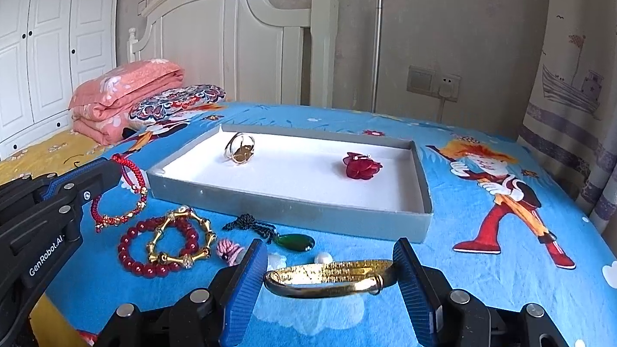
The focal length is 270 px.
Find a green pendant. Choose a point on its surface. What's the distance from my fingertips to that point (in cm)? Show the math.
Where the fingertips would meet: pixel (333, 252), depth ~ 12.9 cm
Green pendant: pixel (294, 241), depth ~ 20.9 cm
Forward = object depth - fingertip depth = 20.9 - 12.9 = 8.0 cm
Right of the fingertips ~ -3.1 cm
Down from the fingertips ~ 1.4 cm
Distance = sqrt(forward**2 + right**2 + down**2) = sqrt(8.0**2 + (-3.1)**2 + 1.4**2) = 8.7 cm
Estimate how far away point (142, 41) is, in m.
1.217
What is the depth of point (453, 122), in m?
0.807
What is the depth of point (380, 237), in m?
0.221
